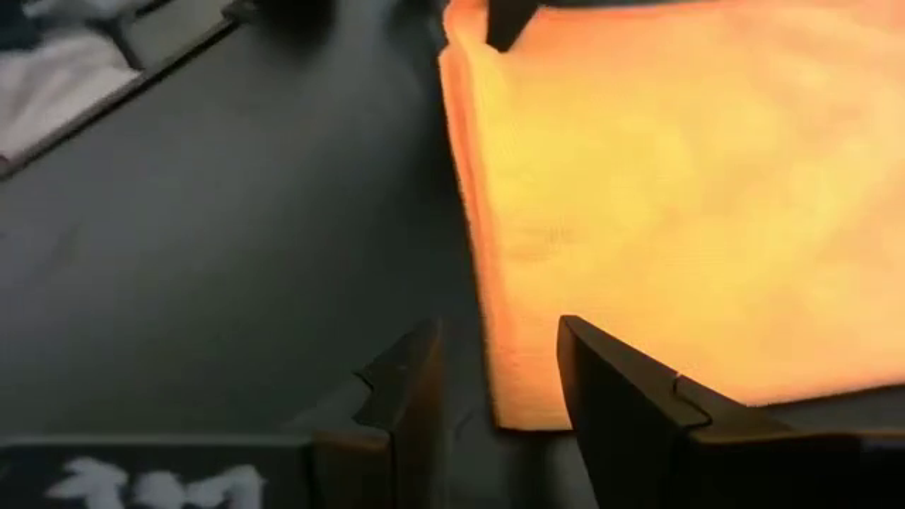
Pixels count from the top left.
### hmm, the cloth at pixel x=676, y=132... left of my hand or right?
right

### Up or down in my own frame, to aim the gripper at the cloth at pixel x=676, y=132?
up

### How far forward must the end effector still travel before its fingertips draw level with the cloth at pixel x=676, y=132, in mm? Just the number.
89

